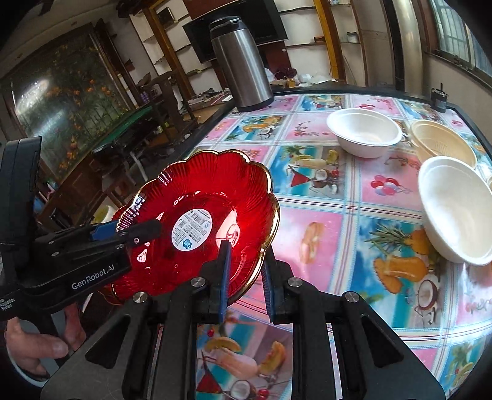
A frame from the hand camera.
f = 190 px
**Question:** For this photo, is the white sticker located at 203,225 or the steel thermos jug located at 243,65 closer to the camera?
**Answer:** The white sticker, it seems.

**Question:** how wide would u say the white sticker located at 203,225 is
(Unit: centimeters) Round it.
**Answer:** 4 centimeters or so.

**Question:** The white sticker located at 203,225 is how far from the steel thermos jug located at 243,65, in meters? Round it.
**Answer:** Around 0.48 meters.

